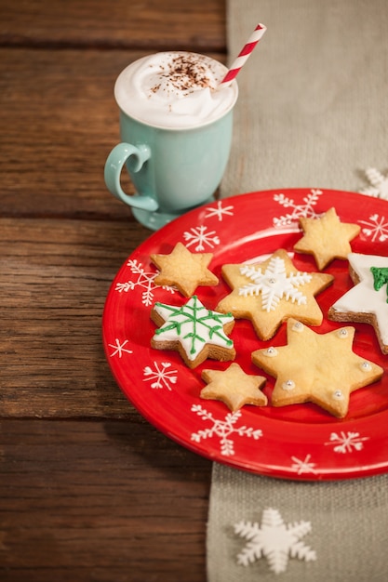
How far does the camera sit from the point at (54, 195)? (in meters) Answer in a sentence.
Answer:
The camera is separated from the point at (54, 195) by 0.859 m.
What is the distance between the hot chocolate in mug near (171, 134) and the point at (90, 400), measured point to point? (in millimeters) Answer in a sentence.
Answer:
Measured in 3D, the distance from the hot chocolate in mug near (171, 134) to the point at (90, 400) is 189 mm.
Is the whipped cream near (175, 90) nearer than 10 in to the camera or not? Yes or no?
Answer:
No
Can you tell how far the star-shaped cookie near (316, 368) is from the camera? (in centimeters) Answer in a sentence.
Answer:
The range from the camera to the star-shaped cookie near (316, 368) is 69.1 cm.
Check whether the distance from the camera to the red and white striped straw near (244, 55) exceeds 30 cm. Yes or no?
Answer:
Yes
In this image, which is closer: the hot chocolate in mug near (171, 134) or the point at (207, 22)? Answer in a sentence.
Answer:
Between the hot chocolate in mug near (171, 134) and the point at (207, 22), the one more in the foreground is the hot chocolate in mug near (171, 134).
